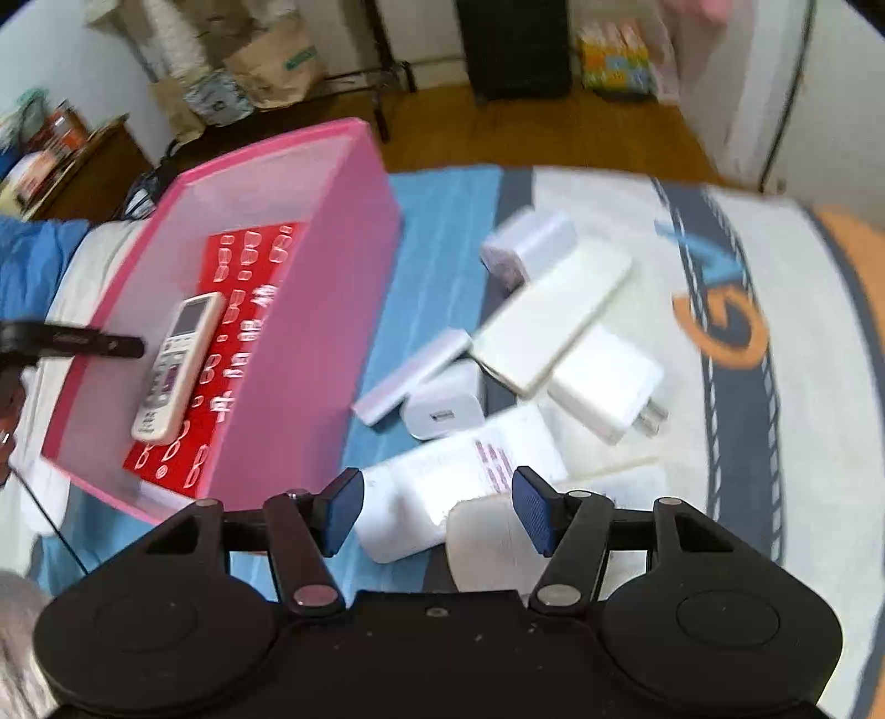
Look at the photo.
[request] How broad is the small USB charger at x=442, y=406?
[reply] 4.8 centimetres.
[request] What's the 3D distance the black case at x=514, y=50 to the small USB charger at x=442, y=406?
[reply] 134.0 centimetres.
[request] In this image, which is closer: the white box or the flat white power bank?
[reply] The white box.
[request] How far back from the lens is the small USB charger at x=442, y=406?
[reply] 22.2 centimetres.
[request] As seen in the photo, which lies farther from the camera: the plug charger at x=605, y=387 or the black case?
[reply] The black case.
